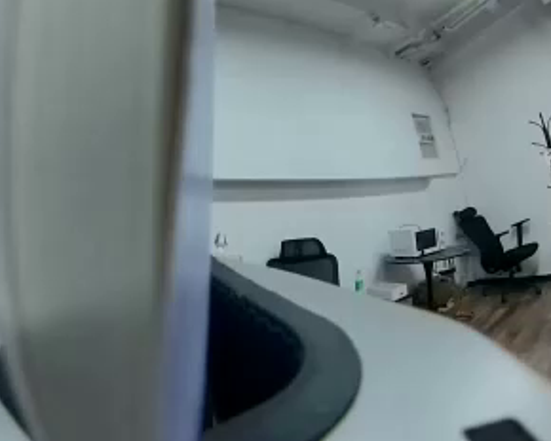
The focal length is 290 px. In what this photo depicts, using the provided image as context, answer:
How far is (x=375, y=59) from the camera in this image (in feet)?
10.873

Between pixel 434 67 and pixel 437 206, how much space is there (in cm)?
206.1

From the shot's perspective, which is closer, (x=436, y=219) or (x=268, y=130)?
(x=268, y=130)

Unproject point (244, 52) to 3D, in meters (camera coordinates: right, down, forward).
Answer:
(-0.217, -1.475, 2.266)

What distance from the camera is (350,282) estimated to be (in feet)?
9.593

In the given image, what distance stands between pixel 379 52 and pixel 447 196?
216.1 centimetres

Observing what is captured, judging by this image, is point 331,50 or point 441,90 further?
point 441,90

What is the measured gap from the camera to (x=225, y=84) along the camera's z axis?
2.146 m

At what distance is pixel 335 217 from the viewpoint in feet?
9.392

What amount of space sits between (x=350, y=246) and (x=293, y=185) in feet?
2.767

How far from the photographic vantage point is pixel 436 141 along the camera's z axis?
3789 millimetres

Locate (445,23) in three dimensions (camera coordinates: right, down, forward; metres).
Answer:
(2.278, -2.152, 2.947)

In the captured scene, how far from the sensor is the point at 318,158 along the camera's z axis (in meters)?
2.606

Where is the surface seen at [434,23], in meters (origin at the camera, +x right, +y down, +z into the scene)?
(2.040, -2.079, 2.843)

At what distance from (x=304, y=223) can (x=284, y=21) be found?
2041 mm

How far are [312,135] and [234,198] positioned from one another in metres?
0.931

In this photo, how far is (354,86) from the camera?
118.35 inches

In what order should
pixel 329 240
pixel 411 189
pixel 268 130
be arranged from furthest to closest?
1. pixel 411 189
2. pixel 329 240
3. pixel 268 130

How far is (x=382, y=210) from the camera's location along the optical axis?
3.240 metres

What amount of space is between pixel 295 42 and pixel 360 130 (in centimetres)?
112.7

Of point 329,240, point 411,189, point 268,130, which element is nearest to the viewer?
point 268,130

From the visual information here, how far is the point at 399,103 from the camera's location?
11.293 ft

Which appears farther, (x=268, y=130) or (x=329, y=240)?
(x=329, y=240)
